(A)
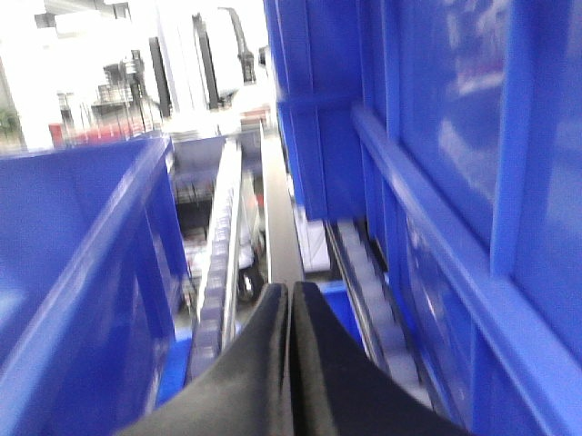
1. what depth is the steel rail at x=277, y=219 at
58.7 cm
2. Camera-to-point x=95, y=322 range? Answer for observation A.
25.3 cm
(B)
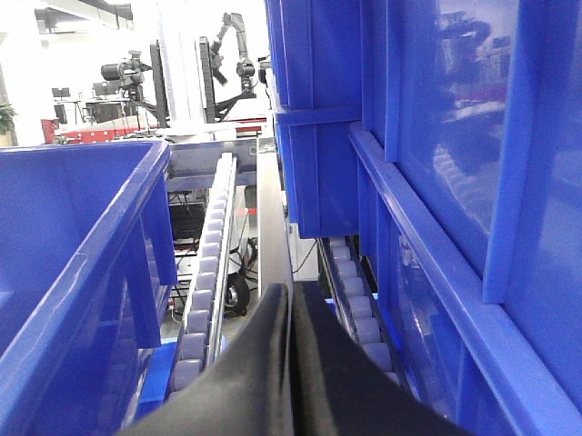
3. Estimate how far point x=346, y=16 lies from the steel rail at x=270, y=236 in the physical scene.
27.3 cm
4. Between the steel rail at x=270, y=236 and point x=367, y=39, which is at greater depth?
the steel rail at x=270, y=236
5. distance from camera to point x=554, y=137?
15.4 cm
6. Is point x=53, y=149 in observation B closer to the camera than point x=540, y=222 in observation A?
no
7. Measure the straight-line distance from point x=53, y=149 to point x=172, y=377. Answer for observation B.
25.9 cm
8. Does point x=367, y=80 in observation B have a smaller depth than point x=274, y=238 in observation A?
yes
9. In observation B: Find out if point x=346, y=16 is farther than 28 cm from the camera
yes
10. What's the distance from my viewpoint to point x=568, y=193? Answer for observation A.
14.9 cm
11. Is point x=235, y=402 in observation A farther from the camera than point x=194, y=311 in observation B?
no
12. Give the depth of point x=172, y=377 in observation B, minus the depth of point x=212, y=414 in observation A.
33.8 cm
